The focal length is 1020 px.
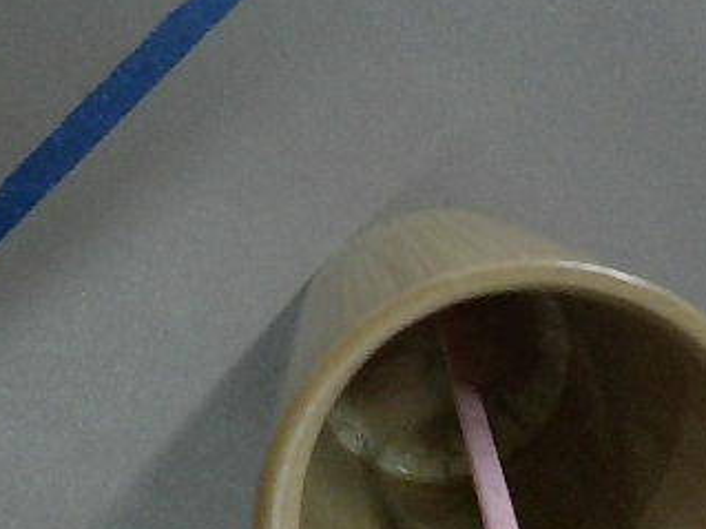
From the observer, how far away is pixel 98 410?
0.274 meters

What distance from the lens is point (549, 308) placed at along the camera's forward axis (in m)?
0.261

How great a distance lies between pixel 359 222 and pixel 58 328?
0.083 meters

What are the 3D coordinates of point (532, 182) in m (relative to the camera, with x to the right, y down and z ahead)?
(0.047, -0.021, 0.269)

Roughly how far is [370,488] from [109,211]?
97mm

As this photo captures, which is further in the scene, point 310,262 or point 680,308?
point 310,262

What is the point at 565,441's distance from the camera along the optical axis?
0.793 ft

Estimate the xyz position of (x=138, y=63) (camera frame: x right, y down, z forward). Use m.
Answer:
(-0.053, -0.050, 0.263)

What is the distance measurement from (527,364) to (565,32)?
0.280ft

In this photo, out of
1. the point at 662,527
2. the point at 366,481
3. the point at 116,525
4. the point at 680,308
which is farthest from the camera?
the point at 116,525

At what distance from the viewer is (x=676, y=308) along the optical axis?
0.473ft

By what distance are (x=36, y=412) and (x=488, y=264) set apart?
171mm

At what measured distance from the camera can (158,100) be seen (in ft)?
0.867

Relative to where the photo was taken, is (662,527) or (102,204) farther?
(102,204)

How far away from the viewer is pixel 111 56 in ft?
0.861

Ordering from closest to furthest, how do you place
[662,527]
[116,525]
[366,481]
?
1. [662,527]
2. [366,481]
3. [116,525]

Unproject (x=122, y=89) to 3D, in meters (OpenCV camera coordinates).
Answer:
(-0.057, -0.043, 0.263)

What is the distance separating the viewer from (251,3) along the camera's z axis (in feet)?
0.858

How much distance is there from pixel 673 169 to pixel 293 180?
100 millimetres

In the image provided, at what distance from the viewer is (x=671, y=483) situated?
182 mm

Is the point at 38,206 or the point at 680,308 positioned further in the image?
the point at 38,206

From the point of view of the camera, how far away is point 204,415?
0.275 metres

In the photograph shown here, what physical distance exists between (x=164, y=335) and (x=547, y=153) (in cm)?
11.1
